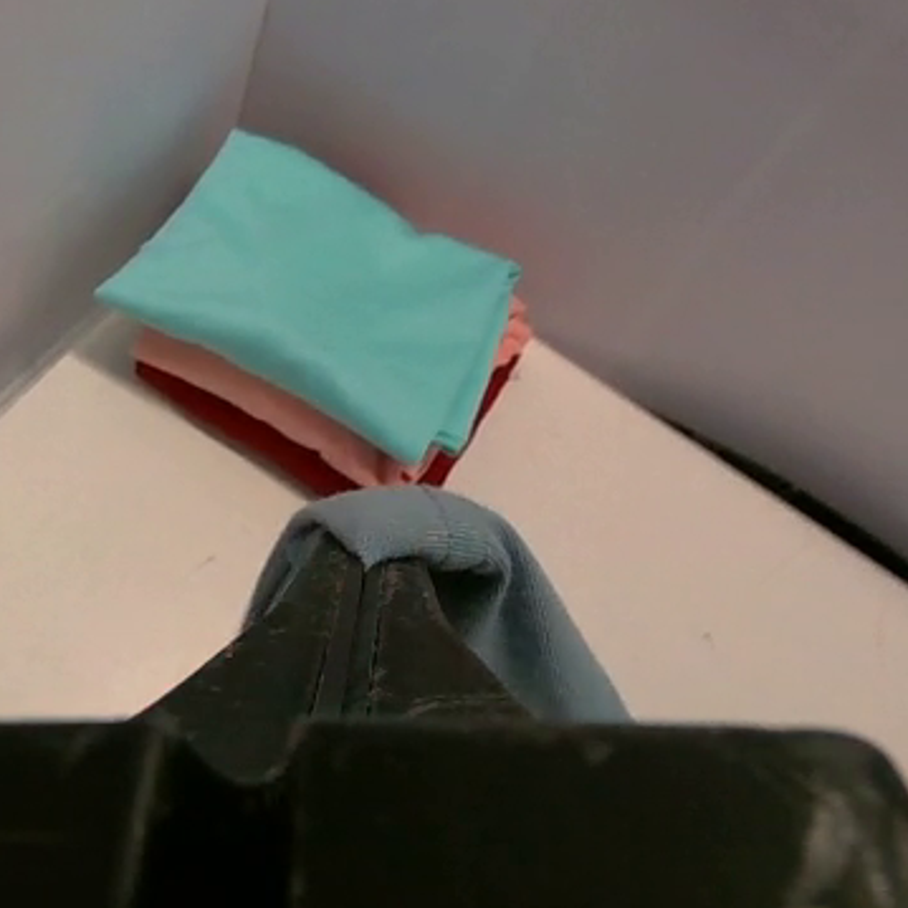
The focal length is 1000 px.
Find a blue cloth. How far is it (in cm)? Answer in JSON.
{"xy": [289, 274], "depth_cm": 67.4}
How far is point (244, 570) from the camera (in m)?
0.655
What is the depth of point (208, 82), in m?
0.732
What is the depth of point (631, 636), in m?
0.733
